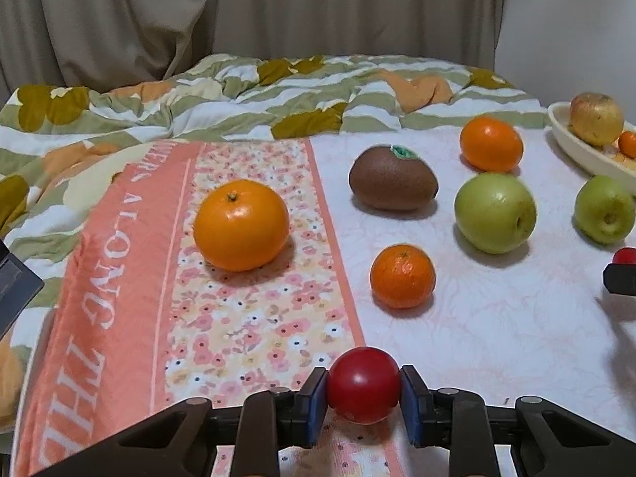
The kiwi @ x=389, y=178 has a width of 6.1 centimeters.
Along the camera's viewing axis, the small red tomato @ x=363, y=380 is 13.8 centimeters out.
